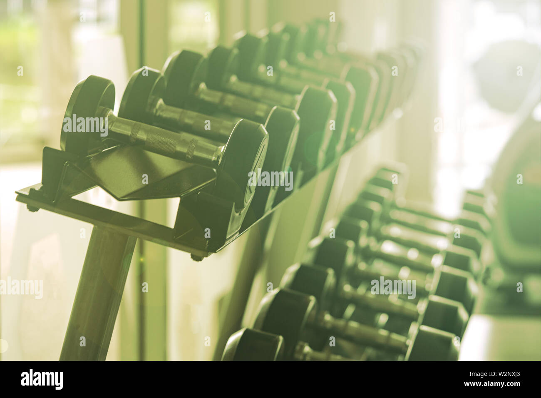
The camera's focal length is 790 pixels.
Prompt: How do the knurled dumbbell handle at (x=163, y=140) and the dumbbell at (x=171, y=142) compare in size? Which is bigger?
[1] the dumbbell
[2] the knurled dumbbell handle
Response: [1]

Prompt: Measure the metal bar at (x=115, y=222) for me, longest side.
[1] 45.3 centimeters
[2] 80.6 centimeters
[3] 25.5 centimeters
Response: [3]

